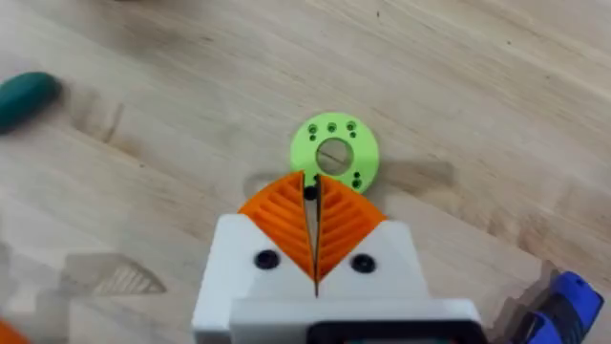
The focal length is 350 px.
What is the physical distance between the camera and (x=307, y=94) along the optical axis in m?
0.370

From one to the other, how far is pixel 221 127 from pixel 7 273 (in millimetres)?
264

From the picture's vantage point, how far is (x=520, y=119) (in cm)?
37.2

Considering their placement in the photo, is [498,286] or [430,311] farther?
[498,286]

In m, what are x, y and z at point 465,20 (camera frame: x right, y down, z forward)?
(0.168, -0.159, 0.377)

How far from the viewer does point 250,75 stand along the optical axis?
1.215 feet

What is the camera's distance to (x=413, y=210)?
0.364m

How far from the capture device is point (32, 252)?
35.7 cm

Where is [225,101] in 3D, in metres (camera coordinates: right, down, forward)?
(-0.088, -0.069, 0.368)

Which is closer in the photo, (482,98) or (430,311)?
(430,311)

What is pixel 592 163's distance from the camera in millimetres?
370

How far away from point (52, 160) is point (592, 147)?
1.867 feet

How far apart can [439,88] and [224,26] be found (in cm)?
23.9

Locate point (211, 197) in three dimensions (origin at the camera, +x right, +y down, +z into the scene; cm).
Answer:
(-10.2, 3.1, 36.2)

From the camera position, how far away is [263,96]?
369 mm

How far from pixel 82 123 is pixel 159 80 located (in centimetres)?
9.2

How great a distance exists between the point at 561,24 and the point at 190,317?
501mm

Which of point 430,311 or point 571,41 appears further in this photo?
point 571,41

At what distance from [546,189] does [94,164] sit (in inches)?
18.69

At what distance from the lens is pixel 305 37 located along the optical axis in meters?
0.373

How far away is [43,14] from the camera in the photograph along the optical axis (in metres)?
0.370
